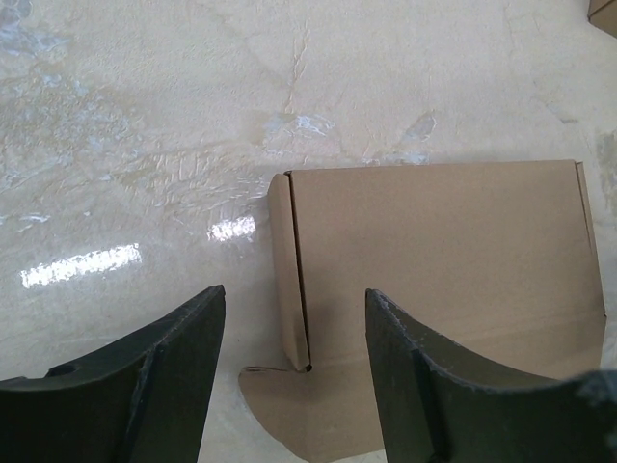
Seen from the camera, the box located at 483,248 lies at a depth of 7.7 in.
The lateral shift required before the jaws line up with the box located at 483,248 is 3.8 in right.
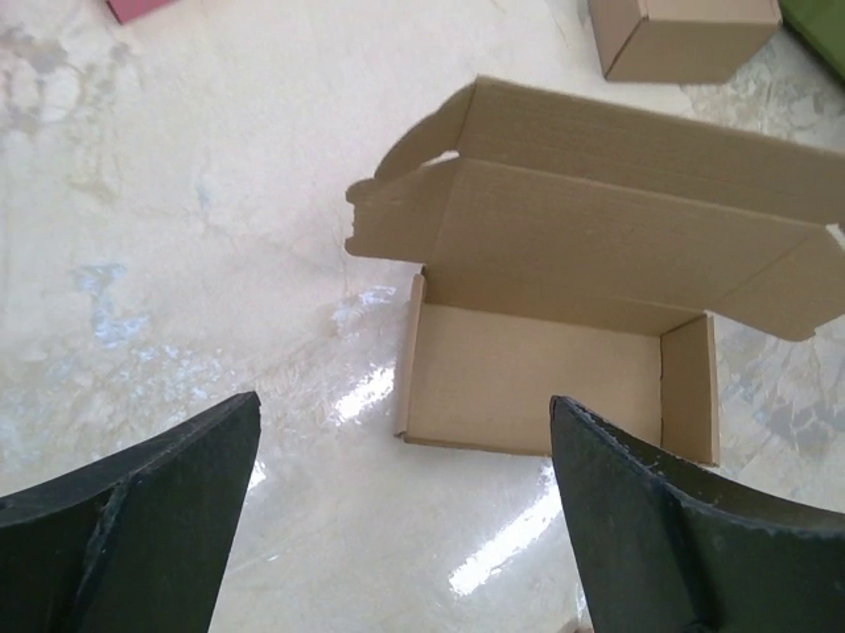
Seen from the camera, the box located at 652,40 lies at a depth of 14.6 in.
The lateral shift required before the jaws line up with the box located at 652,40 is 6.8 in right.
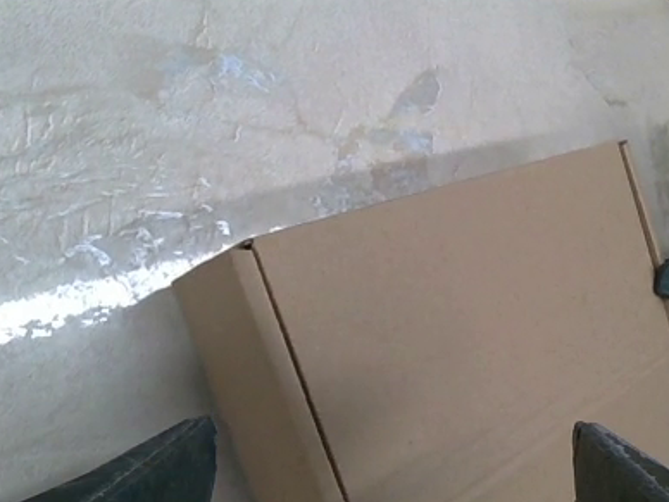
Seen from the camera, the box located at 407,354 lies at a depth of 7.6 in.
The lateral shift required before the jaws line up with the box located at 407,354 is 0.1 in right.
